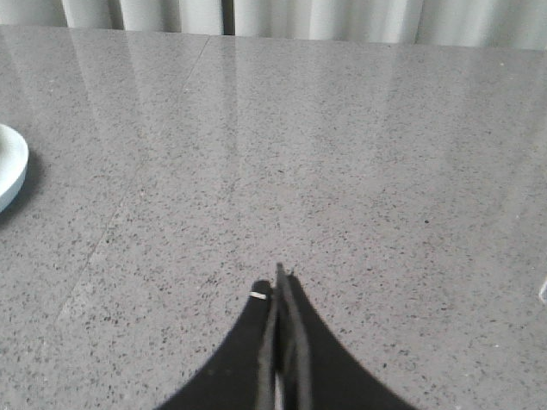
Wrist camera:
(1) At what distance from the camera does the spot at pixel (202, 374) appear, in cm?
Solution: 7.3
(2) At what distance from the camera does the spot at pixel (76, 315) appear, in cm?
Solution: 25.0
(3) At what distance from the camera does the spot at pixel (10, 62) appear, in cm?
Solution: 54.1
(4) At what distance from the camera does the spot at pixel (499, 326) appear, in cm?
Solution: 25.6
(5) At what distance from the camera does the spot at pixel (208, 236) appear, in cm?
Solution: 30.5
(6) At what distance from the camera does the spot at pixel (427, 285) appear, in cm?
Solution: 27.7
